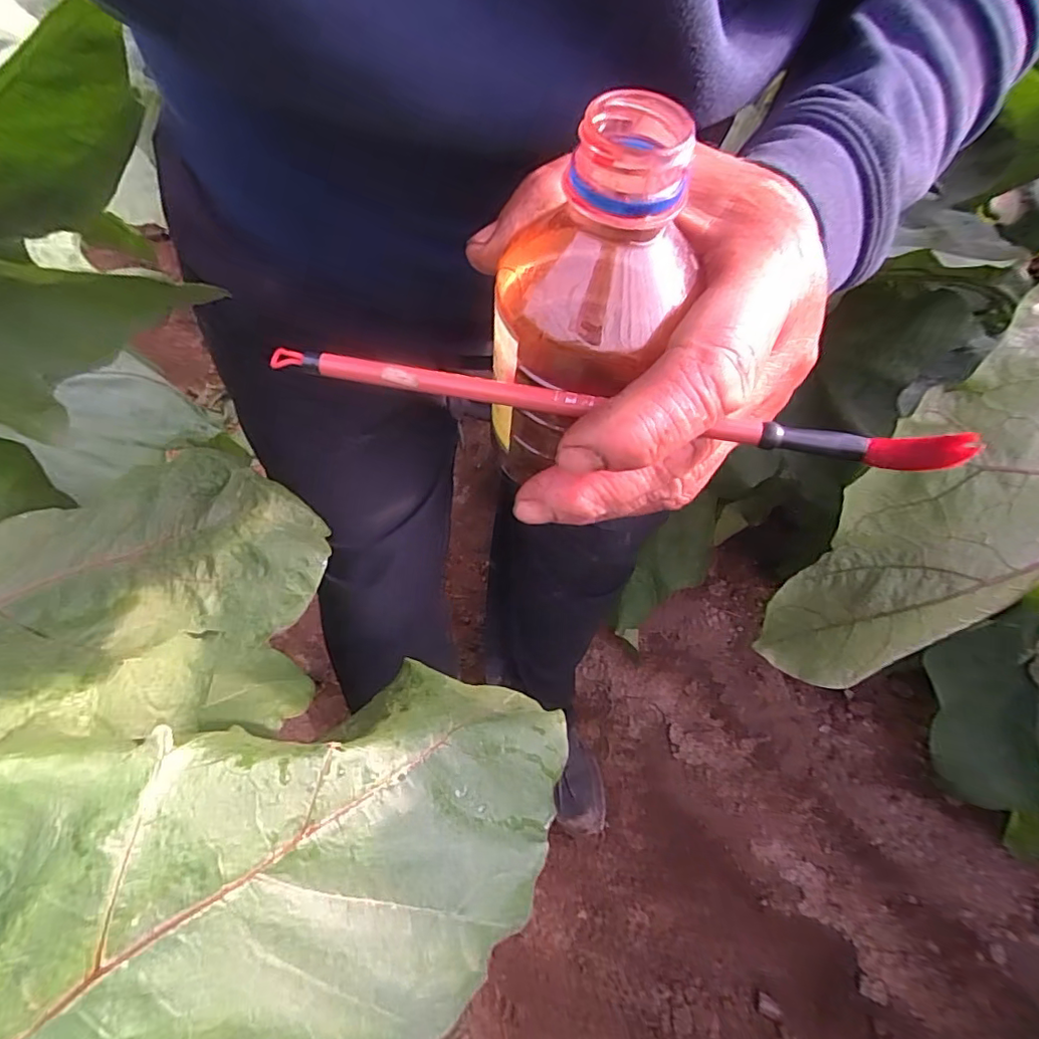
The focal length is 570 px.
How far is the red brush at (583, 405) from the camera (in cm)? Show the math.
Opposite edges: (273, 368), (975, 455)
True size parallel to the image plane ≈ 20.2 cm
Size in pixels = sqrt((975 - 273)^2 + (455 - 368)^2) = 707 px
Distance from the camera = focal length * true size / size in pixels = 570 * 20.2 / 707 = 16.3 cm
